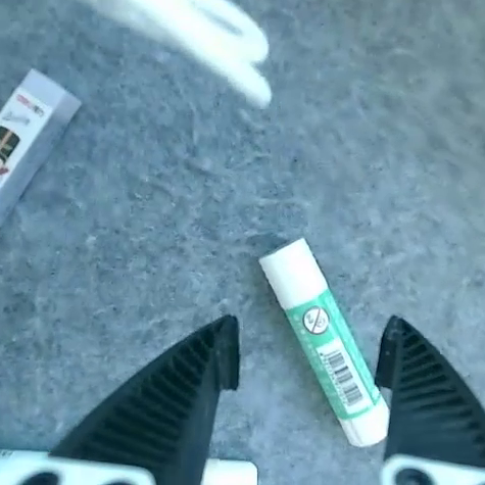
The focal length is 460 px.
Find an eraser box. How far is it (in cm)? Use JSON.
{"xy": [10, 149], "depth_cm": 16.8}
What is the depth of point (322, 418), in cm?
19.1
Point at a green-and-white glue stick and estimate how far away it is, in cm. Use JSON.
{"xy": [323, 341], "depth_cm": 17.2}
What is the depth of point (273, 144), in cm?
18.9
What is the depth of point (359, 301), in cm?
19.2
